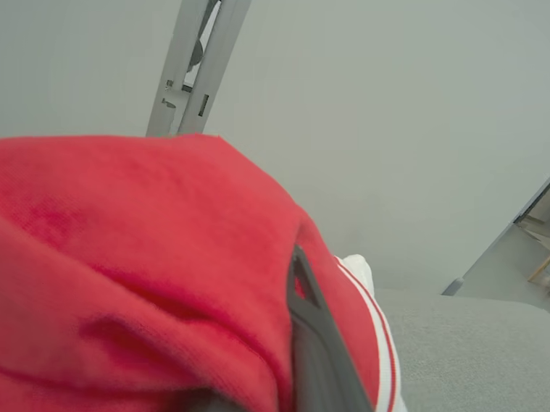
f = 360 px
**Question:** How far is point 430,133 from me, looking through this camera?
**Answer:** 76 cm

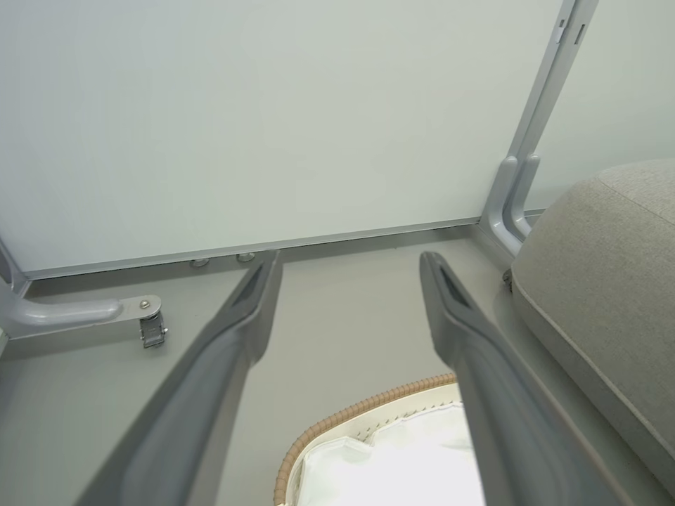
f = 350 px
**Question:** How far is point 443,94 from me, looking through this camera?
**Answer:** 59 cm

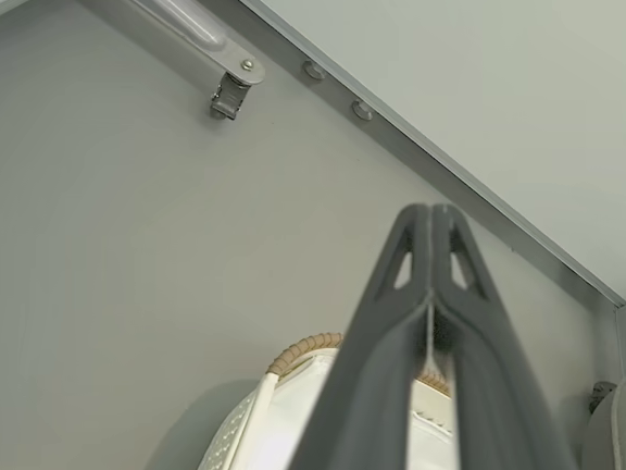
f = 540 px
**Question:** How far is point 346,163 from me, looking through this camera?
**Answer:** 75 cm

